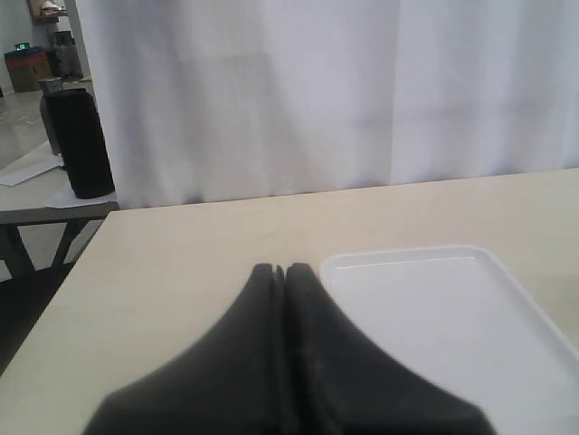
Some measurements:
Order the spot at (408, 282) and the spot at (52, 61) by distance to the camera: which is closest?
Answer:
the spot at (408, 282)
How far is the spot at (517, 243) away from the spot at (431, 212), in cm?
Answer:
approx. 12.5 centimetres
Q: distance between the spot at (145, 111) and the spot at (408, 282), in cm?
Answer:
approx. 44.7 centimetres
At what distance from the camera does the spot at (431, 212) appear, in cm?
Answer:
approx. 64.6 centimetres
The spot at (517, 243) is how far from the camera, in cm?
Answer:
approx. 55.1 centimetres
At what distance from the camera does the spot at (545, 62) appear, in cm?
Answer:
approx. 65.5 centimetres
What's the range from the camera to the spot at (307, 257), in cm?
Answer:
approx. 56.4 centimetres
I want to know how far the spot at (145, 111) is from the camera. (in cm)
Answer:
approx. 66.9 centimetres
